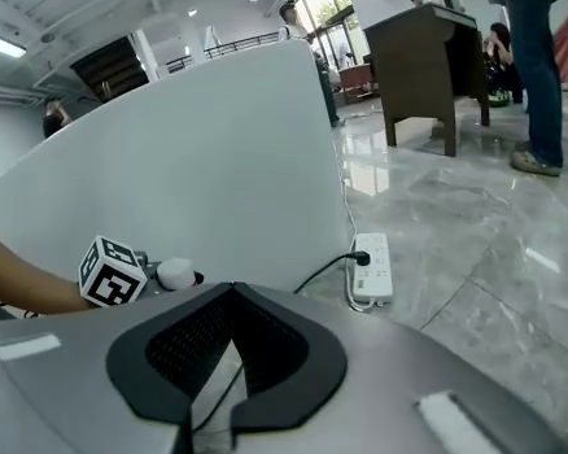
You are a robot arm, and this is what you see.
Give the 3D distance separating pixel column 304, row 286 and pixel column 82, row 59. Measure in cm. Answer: around 474.5 cm
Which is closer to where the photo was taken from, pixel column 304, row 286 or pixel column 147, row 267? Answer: pixel column 147, row 267
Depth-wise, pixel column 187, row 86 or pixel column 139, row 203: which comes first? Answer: pixel column 187, row 86
